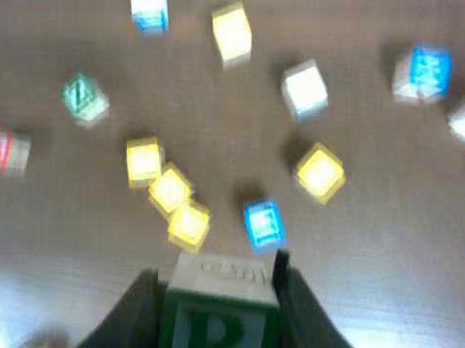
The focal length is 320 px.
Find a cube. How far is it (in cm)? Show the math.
Position in the image: (220, 301)
Edge pixels: (164, 299), (277, 299)
Apparent span = 277 - 164 = 113 px
Physical span: about 2.8 cm
Distance = focal length * physical span / apparent span = 320 * 2.8 / 113 = 7.9 cm
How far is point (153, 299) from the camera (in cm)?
7.6
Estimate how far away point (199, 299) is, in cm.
7.5
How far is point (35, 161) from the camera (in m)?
0.34
